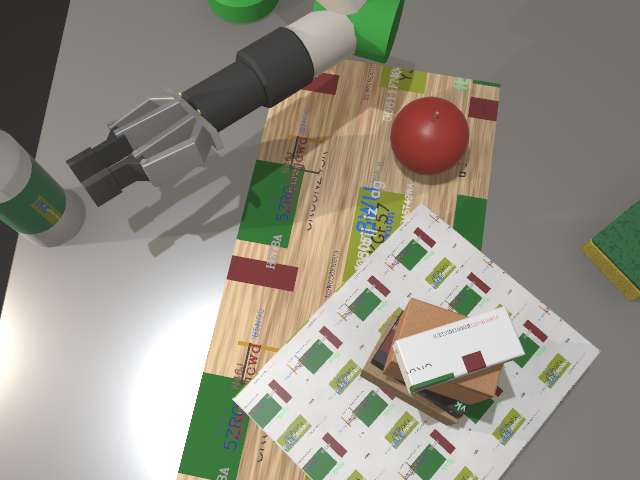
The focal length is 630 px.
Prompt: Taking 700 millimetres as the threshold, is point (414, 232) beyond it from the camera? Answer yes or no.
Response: no

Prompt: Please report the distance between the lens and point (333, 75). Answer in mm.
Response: 696 millimetres

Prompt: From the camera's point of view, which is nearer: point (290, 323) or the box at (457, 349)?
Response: the box at (457, 349)

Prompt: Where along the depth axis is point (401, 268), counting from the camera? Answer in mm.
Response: 542 millimetres

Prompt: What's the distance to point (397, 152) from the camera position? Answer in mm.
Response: 619 millimetres

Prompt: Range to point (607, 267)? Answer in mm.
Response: 606 millimetres

